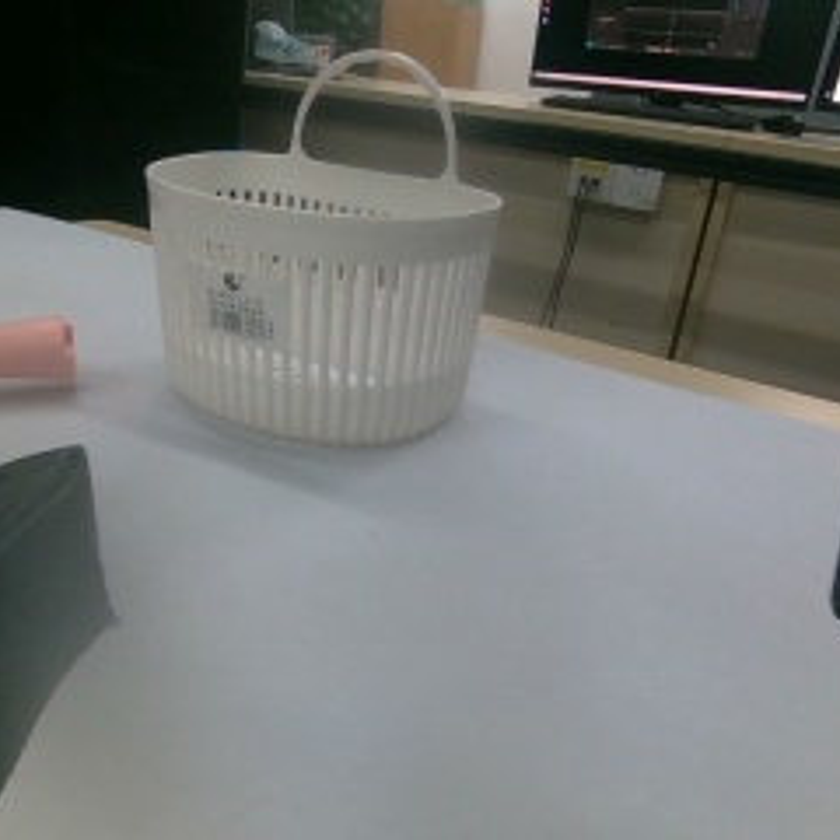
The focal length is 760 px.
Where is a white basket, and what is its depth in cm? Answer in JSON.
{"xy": [323, 260], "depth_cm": 28.6}
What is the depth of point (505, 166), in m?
1.491
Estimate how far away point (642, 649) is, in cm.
23.2
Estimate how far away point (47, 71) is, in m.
1.152
